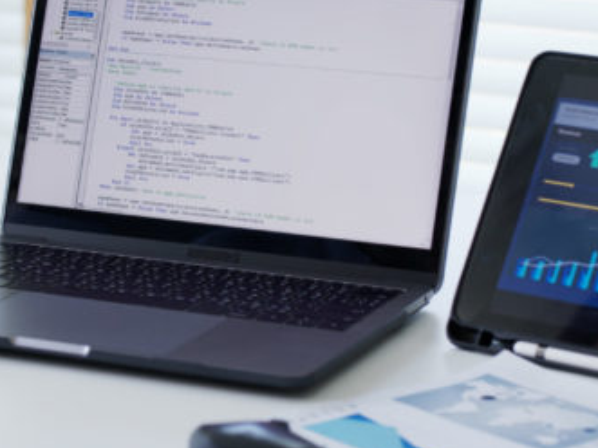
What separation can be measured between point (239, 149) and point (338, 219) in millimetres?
106

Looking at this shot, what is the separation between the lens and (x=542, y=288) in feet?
3.55

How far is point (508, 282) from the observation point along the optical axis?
43.1 inches

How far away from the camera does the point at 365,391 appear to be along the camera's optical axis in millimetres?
1008

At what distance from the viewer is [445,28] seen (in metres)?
1.21

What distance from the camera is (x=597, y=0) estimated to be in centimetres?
242

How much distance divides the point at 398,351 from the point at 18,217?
40 cm

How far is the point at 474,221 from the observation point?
4.67ft

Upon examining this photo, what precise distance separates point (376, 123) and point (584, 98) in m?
0.18

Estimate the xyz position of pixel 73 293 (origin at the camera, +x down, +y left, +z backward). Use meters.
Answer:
(0.05, 0.18, -1.15)

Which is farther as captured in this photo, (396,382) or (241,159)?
(241,159)

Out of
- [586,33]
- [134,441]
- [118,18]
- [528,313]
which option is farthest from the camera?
[586,33]

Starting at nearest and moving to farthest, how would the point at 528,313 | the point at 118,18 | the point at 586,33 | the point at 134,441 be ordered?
1. the point at 134,441
2. the point at 528,313
3. the point at 118,18
4. the point at 586,33

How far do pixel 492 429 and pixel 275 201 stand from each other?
36 cm

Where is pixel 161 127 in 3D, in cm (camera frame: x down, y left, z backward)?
(-8, 12, -126)

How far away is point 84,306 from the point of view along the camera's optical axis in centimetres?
112

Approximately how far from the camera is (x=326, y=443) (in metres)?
0.90

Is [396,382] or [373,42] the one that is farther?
[373,42]

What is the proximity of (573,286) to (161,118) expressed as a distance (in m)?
0.40

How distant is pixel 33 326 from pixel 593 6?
1.55 metres

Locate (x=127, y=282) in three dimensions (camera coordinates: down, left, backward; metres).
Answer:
(0.05, 0.14, -1.18)

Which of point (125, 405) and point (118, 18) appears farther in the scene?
point (118, 18)

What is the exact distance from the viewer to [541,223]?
1095 mm
